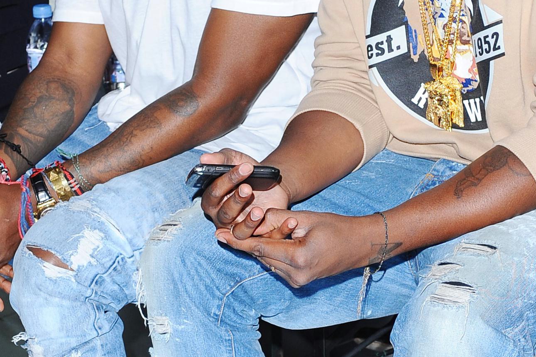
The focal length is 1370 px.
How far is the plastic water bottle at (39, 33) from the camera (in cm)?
327.5
